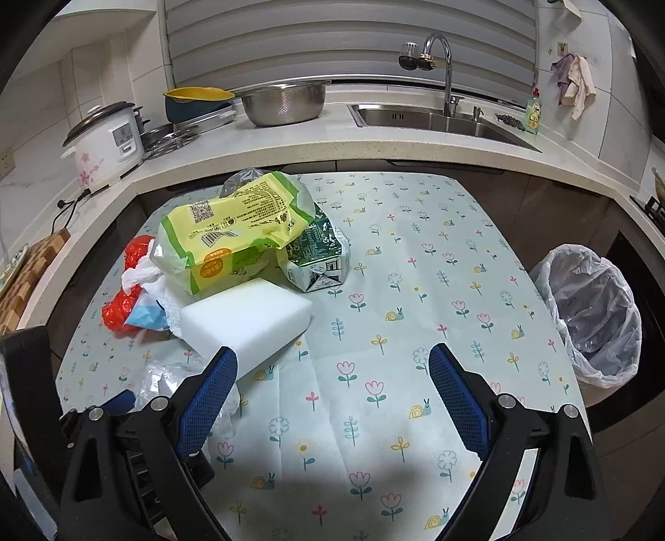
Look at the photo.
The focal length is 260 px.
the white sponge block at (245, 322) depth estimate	18 cm
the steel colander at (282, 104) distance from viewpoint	54 cm
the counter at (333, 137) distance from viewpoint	47 cm
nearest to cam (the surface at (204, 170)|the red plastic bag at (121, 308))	the red plastic bag at (121, 308)
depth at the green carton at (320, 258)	26 cm
